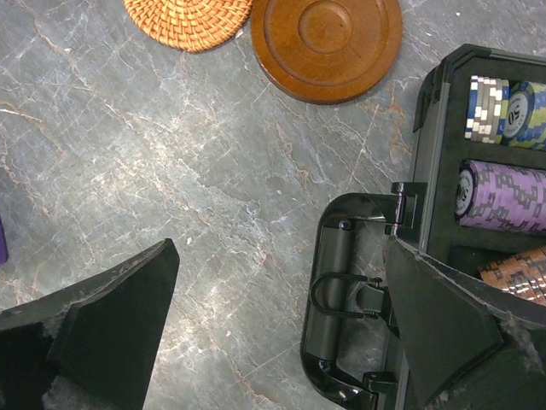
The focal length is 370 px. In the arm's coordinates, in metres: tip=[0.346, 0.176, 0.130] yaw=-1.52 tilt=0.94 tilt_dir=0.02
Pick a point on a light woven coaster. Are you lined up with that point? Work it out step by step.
Light woven coaster: pixel (191, 25)
Going straight down, the gripper lands at: (276, 237)
Gap right in the image ~ -0.062 m
Gap up in the image ~ 0.154 m
Image right, in the arm's axes = (cos(yaw), sin(yaw)) = (cos(-1.52), sin(-1.52)) = (0.051, -0.999)
Image up, in the arm's axes = (-sin(yaw), cos(yaw)) = (0.999, 0.051)
Move = gap right * image right + gap up * image up = -0.062 * (0.051, -0.999) + 0.154 * (0.999, 0.051) = (0.151, 0.070) m
Goal = tip + move = (0.346, 0.176) + (0.151, 0.070) = (0.497, 0.246) m
Length of the move = sqrt(0.151**2 + 0.070**2) = 0.166 m
Lined up (within 0.02 m)? 0.166 >= 0.02, so no
